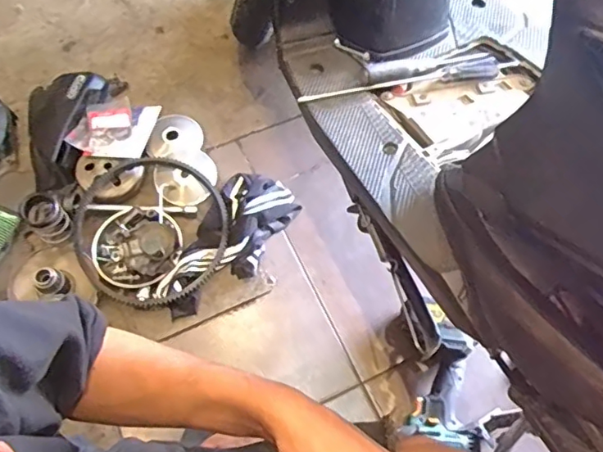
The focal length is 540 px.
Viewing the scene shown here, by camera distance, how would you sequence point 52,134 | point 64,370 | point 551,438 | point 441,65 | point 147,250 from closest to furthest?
point 64,370, point 551,438, point 441,65, point 147,250, point 52,134

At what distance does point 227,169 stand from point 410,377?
0.529 meters

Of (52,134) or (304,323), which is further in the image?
(52,134)

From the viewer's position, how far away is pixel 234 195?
1043 mm

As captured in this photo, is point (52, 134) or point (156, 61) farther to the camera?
point (156, 61)

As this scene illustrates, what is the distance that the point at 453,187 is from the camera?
605mm

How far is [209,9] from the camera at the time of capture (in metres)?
1.251

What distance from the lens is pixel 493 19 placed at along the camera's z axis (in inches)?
33.96

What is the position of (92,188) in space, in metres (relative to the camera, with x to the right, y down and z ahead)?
(-0.396, -0.071, 1.019)

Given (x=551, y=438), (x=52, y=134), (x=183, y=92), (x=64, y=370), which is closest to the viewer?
(x=64, y=370)

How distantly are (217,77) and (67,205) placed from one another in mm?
433

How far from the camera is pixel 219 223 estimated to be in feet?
3.344

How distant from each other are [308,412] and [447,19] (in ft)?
2.221

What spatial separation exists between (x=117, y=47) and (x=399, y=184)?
876 mm

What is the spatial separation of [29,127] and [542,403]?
107.1cm

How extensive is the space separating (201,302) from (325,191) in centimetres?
33.2

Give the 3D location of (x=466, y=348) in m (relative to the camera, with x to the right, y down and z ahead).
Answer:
(0.260, 0.193, 0.846)

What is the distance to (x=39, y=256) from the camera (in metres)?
0.958

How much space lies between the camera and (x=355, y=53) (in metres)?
0.810

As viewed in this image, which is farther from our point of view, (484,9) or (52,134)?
(52,134)

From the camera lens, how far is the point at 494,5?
88.0 centimetres

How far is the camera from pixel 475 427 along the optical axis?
0.819 meters

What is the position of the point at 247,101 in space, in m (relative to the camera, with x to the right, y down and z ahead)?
(-0.119, -0.271, 1.167)
